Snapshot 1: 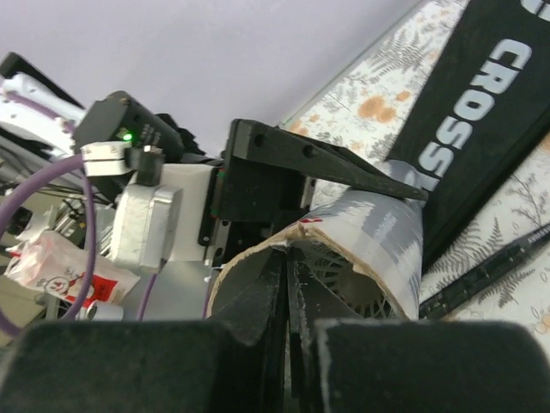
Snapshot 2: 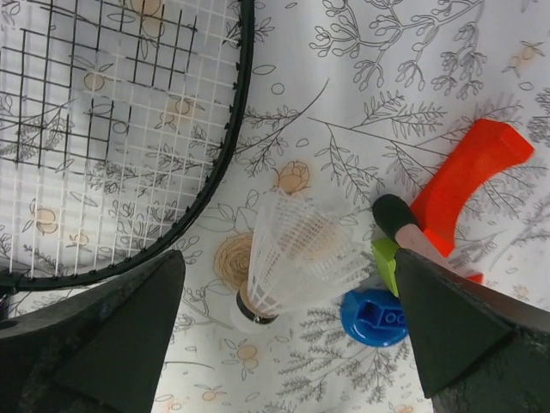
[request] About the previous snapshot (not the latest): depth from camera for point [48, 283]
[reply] I'd say 27.9 in.
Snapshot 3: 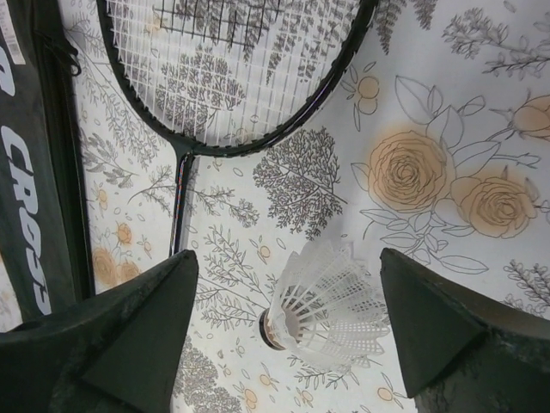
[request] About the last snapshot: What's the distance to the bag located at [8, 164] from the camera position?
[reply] Looks like 15.6 in.
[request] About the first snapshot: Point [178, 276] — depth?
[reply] 28.3 in from the camera.
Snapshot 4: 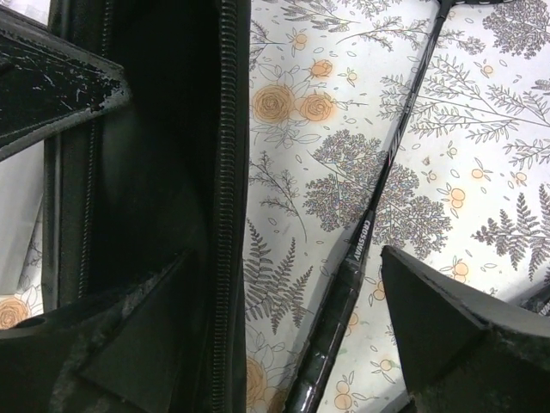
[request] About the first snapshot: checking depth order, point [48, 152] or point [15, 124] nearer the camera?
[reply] Closer: point [15, 124]
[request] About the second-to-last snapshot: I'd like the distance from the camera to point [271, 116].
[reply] Approximately 8.2 in.
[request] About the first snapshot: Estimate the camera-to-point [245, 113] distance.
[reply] Somewhere near 31.5 in.
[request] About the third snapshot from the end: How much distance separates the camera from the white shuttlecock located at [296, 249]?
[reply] I'd estimate 8.5 in.
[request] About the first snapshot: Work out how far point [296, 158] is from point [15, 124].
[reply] Roughly 13.8 in.
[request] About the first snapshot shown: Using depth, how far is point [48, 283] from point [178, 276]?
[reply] Close to 9.5 in.
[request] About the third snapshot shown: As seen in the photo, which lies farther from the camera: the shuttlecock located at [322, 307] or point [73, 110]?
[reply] Point [73, 110] is more distant.
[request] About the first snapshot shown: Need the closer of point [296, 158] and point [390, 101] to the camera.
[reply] I'd say point [296, 158].
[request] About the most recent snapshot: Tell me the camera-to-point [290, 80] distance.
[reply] 13.5 in, roughly.
